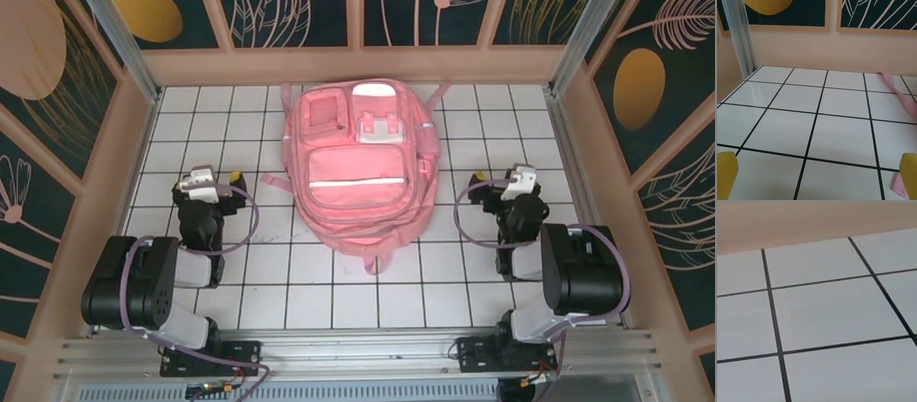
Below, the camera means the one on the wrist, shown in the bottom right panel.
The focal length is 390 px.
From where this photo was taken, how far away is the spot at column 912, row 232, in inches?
Around 18.5in.

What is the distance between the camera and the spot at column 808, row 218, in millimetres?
Around 480mm.

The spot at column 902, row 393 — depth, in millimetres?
Around 251mm.

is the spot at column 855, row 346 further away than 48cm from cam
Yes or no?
No.

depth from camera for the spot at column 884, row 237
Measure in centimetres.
Around 46.2cm.

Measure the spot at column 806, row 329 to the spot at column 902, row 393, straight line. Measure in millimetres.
Around 97mm.

